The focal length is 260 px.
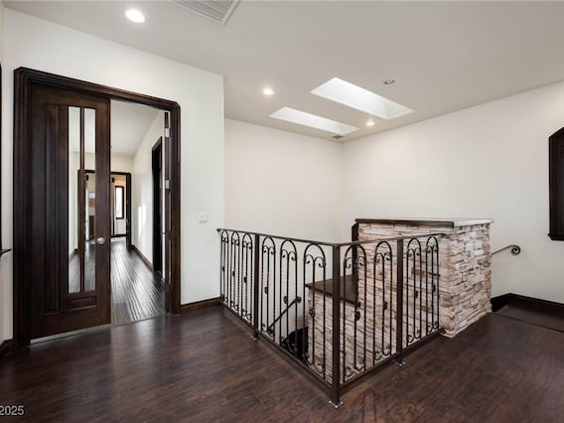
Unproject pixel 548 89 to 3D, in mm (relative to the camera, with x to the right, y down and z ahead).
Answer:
(3754, -1712, 3602)

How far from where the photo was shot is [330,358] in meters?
3.79

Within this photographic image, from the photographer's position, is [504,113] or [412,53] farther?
[504,113]

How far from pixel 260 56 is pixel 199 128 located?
1126 mm

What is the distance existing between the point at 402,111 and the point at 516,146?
1811mm

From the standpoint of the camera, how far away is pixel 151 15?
238 centimetres

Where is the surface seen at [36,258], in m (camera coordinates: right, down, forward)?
(-2.26, 0.43, 2.43)

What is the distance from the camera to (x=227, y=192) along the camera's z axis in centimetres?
509

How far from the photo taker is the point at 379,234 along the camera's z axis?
306 centimetres

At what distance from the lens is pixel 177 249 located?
3.08 m

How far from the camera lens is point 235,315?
3.01 m

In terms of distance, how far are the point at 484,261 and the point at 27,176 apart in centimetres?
495

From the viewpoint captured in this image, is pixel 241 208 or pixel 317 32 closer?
pixel 317 32

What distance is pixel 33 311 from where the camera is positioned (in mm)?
2421

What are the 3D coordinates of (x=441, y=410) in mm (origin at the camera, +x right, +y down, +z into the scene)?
(1018, 1269, 1645)

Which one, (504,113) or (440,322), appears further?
(504,113)

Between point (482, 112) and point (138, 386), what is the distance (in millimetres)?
5744

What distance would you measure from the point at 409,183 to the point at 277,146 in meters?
2.89

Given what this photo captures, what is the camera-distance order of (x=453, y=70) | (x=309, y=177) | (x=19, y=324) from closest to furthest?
(x=19, y=324) → (x=453, y=70) → (x=309, y=177)

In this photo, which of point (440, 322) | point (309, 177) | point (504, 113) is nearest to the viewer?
point (440, 322)

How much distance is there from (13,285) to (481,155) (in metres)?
6.19

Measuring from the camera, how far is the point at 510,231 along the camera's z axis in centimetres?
397

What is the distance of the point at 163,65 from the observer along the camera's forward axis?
3050 mm
